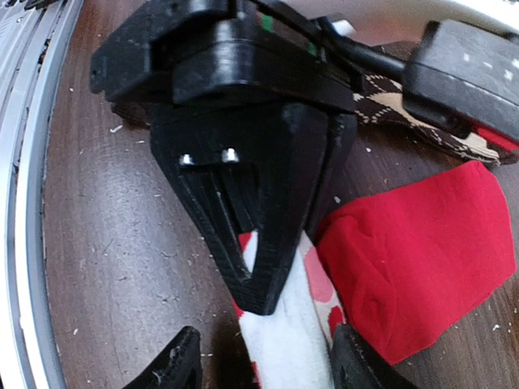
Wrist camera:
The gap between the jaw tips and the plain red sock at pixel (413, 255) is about 3.4 inches.
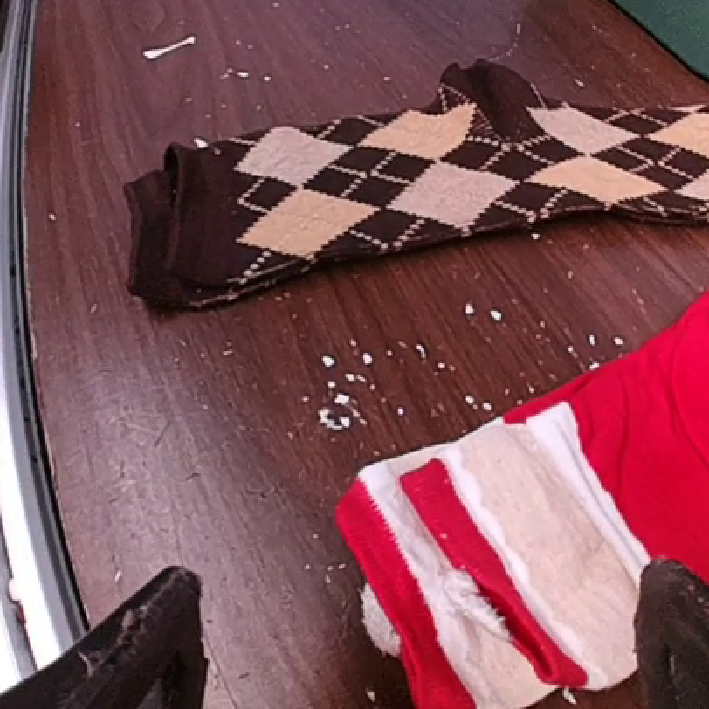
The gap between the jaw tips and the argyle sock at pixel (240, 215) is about 6.6 inches.
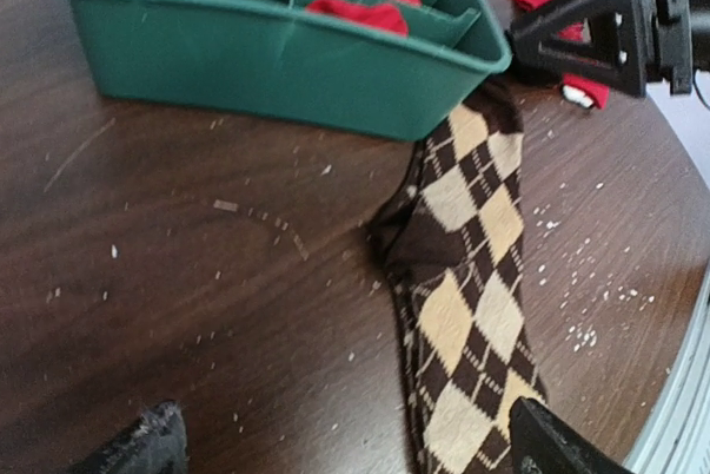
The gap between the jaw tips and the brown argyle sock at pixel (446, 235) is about 5.4 inches.
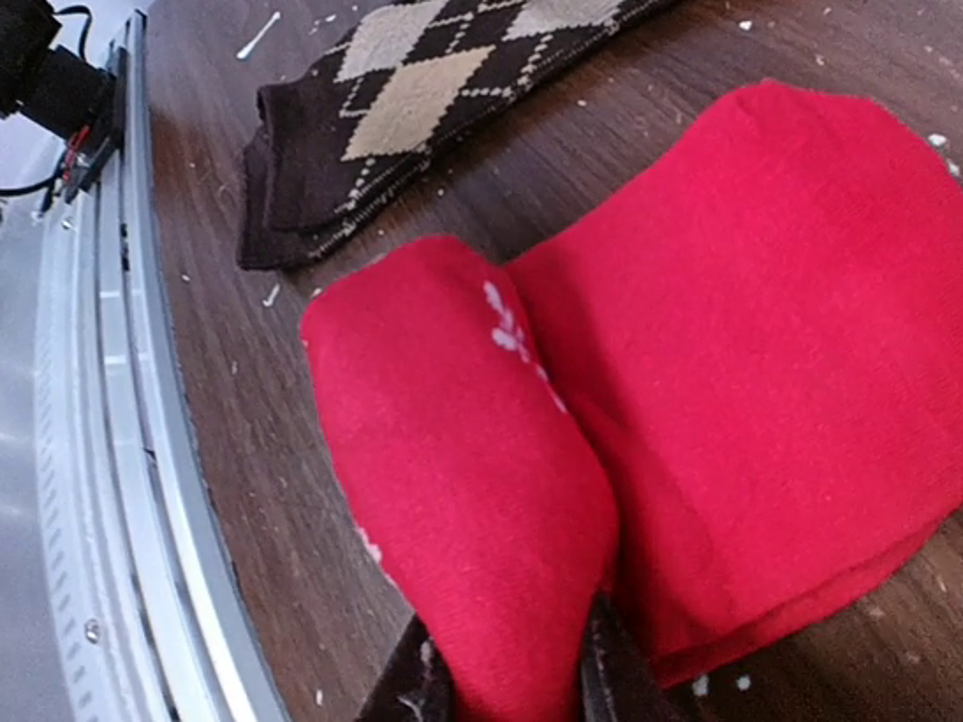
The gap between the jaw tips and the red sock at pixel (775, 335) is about 2.5 inches.
